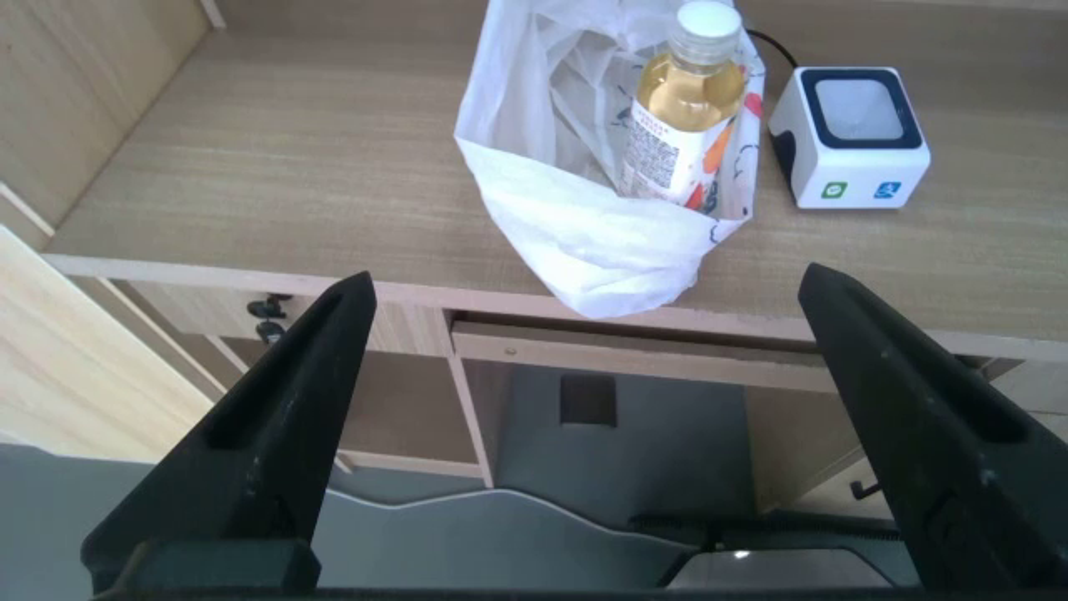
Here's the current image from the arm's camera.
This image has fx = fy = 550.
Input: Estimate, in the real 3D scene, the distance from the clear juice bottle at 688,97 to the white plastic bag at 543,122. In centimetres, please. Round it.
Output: 17 cm
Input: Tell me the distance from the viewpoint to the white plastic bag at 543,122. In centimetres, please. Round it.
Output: 48 cm
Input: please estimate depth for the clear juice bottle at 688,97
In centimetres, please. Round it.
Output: 34 cm
